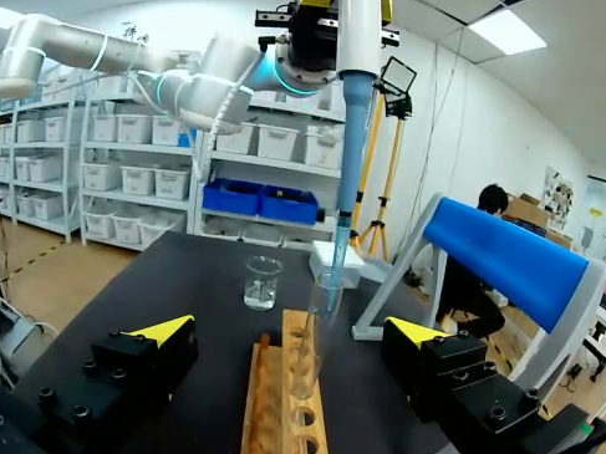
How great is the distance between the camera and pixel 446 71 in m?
2.173

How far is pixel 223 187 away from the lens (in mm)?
2142

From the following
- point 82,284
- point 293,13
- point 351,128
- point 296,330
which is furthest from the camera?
point 82,284

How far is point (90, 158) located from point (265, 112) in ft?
6.027

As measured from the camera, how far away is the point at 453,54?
2112mm

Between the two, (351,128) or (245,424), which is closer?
(351,128)

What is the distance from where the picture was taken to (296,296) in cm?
53.2

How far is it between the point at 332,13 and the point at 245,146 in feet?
5.673

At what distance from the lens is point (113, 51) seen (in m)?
0.382

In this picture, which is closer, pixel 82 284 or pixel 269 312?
pixel 269 312

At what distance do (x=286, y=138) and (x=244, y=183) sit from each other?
71.9cm

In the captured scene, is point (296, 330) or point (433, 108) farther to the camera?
point (433, 108)

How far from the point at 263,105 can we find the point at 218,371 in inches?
69.54

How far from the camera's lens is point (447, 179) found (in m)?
2.518

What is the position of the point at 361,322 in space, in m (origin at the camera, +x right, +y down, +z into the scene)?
(0.102, 0.165, 0.426)

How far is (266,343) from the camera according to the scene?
29.3 cm

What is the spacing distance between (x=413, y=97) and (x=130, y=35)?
304.0cm

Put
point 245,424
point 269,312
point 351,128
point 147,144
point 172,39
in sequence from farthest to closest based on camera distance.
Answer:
1. point 172,39
2. point 147,144
3. point 269,312
4. point 245,424
5. point 351,128

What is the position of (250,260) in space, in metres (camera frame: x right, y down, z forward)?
(-0.095, 0.061, 0.469)

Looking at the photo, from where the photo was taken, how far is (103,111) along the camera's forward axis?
183.4cm

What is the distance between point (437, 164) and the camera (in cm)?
246.0

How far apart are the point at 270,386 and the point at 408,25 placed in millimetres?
2988

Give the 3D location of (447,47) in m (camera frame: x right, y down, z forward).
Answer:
(1.616, -1.970, 2.069)
